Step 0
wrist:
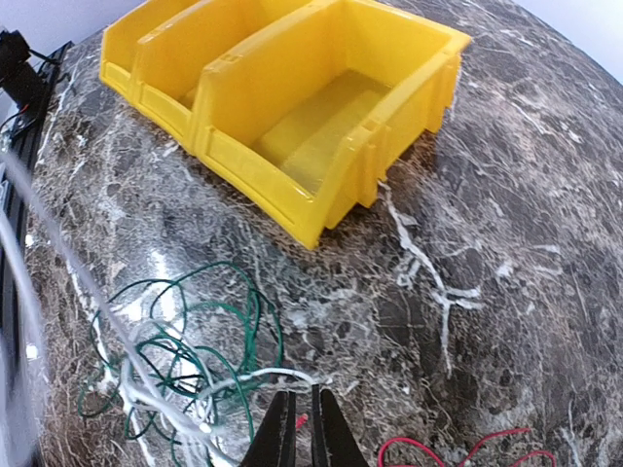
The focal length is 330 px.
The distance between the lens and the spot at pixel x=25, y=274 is 9.9 inches.
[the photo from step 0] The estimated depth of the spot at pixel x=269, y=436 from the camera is 2.7 inches.
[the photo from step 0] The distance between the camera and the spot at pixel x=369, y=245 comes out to 8.4 inches.
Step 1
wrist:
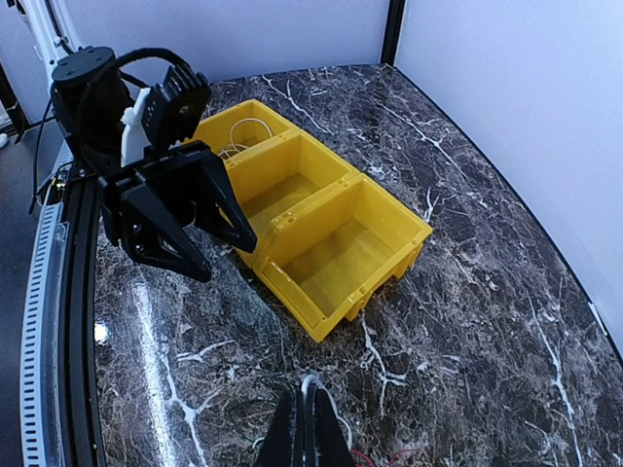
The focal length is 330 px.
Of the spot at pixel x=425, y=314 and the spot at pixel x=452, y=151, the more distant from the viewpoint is the spot at pixel x=452, y=151.
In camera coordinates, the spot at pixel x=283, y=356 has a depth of 14.0 inches.
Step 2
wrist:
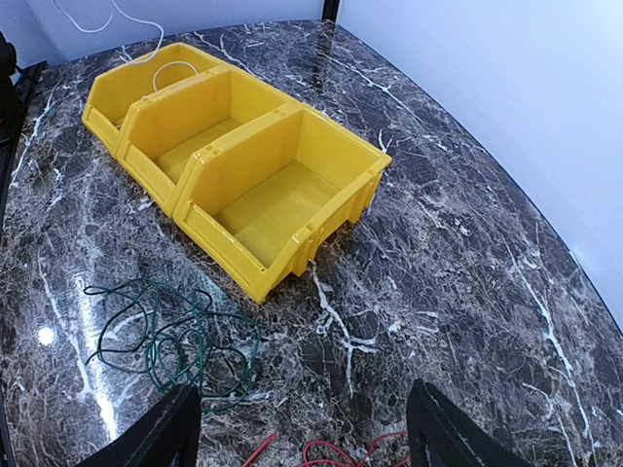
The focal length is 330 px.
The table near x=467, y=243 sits 14.4 inches from the camera.
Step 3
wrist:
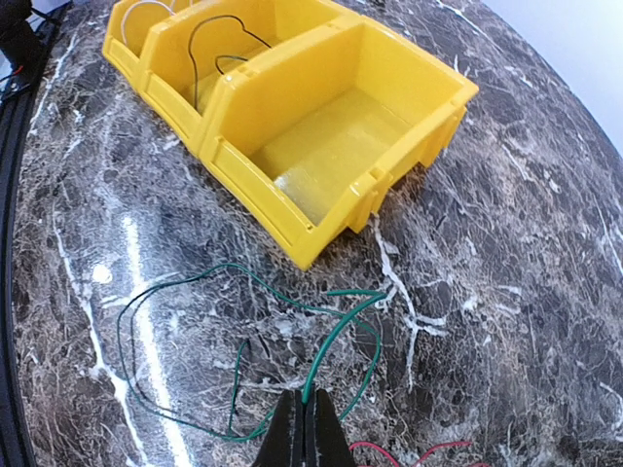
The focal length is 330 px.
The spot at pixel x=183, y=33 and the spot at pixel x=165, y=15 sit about 4.7 inches from each other.
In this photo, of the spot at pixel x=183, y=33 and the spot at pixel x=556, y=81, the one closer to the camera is the spot at pixel x=183, y=33.
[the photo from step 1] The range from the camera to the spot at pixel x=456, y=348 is 14.2 inches.
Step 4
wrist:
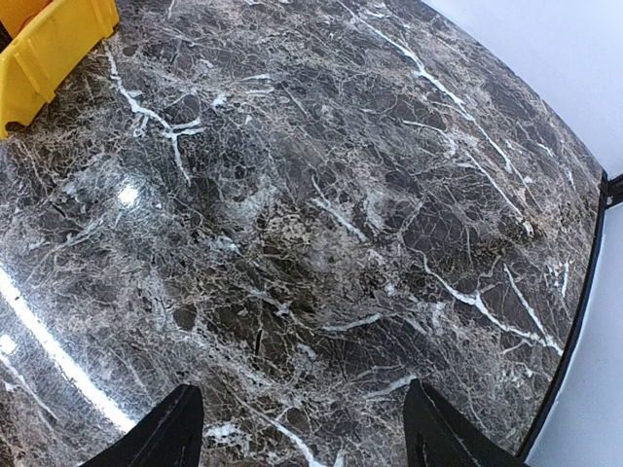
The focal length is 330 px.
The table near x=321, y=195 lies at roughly 9.5 inches from the camera.
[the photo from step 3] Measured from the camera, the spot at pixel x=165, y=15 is 12.7 inches away.
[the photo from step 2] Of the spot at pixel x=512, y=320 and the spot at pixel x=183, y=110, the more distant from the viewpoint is the spot at pixel x=183, y=110.
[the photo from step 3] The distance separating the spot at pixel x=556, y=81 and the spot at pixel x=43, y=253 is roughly 25.0 inches.
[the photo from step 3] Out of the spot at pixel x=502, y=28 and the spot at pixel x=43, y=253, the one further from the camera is the spot at pixel x=502, y=28.
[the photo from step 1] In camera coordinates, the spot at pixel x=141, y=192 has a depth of 8.1 inches.
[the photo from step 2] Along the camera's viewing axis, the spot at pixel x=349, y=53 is 24.5 inches out.
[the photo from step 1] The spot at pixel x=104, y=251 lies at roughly 16.9 inches from the camera.
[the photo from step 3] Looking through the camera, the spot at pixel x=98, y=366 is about 8.2 inches away.
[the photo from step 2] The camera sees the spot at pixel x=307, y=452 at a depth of 8.8 inches.
